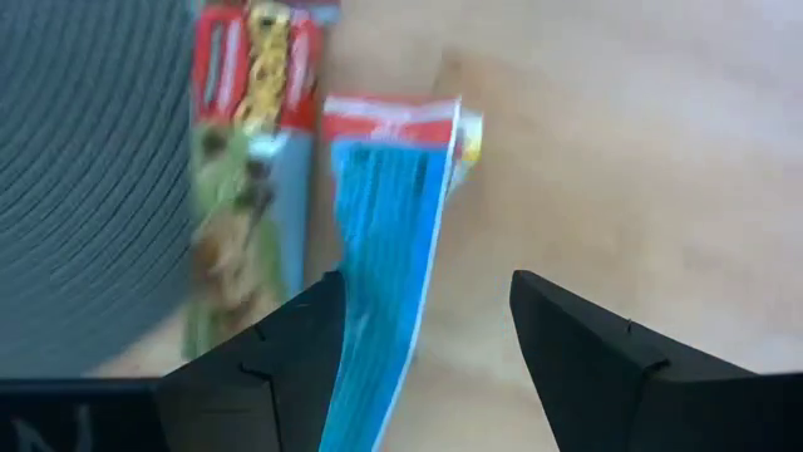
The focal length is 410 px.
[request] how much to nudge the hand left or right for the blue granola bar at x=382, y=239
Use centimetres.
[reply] left by 1.5
